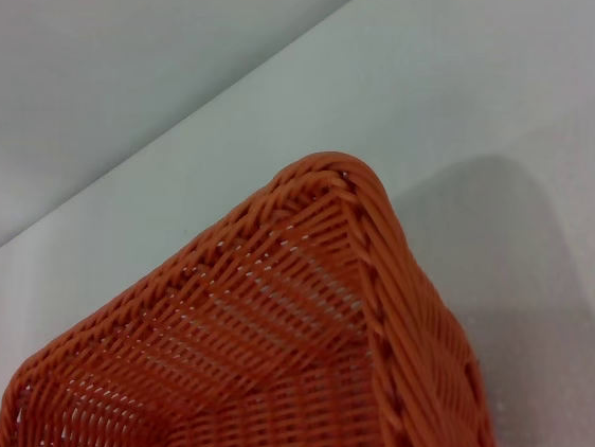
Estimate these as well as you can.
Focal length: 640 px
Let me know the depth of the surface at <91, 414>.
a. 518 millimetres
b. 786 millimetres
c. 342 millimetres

c

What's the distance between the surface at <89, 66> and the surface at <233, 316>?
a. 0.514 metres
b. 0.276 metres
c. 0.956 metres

b

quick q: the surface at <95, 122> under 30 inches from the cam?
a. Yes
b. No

a

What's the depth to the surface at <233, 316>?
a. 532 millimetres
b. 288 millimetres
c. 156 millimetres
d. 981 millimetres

b

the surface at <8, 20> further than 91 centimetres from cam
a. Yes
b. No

b

